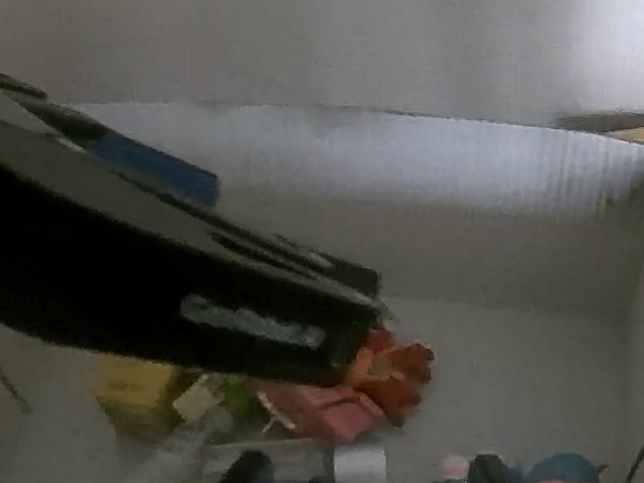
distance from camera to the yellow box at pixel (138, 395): 28.9 centimetres
